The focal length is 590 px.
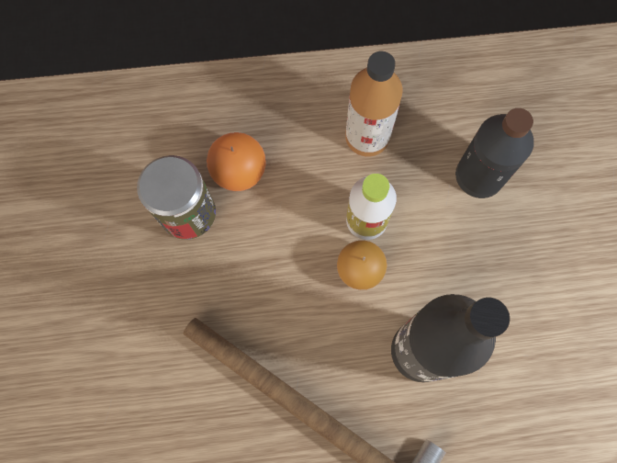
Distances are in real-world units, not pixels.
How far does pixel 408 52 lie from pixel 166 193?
411 millimetres

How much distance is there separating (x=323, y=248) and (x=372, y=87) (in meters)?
0.22

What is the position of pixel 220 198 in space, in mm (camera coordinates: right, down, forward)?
(-117, -43, 789)

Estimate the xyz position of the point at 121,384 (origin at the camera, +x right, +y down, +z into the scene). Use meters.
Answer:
(-0.227, 0.186, 0.724)

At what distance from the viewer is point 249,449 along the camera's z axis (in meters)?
0.70

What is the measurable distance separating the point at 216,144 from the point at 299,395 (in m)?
0.32

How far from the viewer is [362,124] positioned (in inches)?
28.29

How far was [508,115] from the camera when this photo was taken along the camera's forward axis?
0.64 m

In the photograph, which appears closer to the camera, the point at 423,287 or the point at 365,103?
the point at 365,103

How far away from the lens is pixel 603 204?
0.78 m

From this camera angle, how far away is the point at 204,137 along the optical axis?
32.06 inches

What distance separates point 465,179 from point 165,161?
1.235 feet

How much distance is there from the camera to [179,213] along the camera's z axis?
0.67 metres

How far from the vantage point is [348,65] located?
2.765 feet

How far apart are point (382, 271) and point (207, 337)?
22.6 centimetres

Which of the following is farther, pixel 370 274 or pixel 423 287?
pixel 423 287

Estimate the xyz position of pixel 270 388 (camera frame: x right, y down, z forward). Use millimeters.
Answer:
(-45, 184, 695)

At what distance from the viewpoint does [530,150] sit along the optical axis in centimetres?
67.6

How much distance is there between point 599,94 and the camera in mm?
826

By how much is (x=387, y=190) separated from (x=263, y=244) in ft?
0.65
